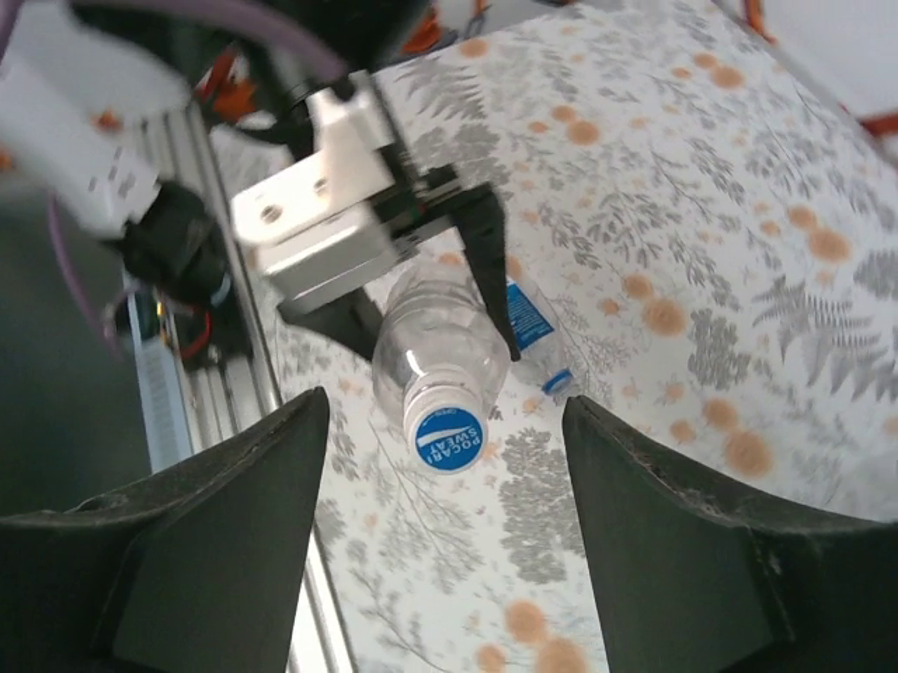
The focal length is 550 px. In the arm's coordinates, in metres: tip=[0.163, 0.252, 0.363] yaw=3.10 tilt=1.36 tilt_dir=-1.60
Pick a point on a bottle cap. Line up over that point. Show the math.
Bottle cap: at (444, 417)
Where the gripper would land: (458, 461)
Gap right in the image ≈ -0.005 m
Gap up in the image ≈ 0.014 m
Image right, in the arm's axes = (cos(yaw), sin(yaw)) = (cos(3.10), sin(3.10)) = (-0.999, 0.042)
Image up, in the arm's axes = (-sin(yaw), cos(yaw)) = (-0.042, -0.999)
Move = gap right × image right + gap up × image up = -0.005 × (-0.999, 0.042) + 0.014 × (-0.042, -0.999) = (0.004, -0.014) m
Goal = tip + move = (0.163, 0.252) + (0.004, -0.014) = (0.167, 0.238) m
Length of the move = √(0.004² + (-0.014)²) = 0.015 m
Already lined up (within 0.02 m)? 0.015 < 0.02, so yes
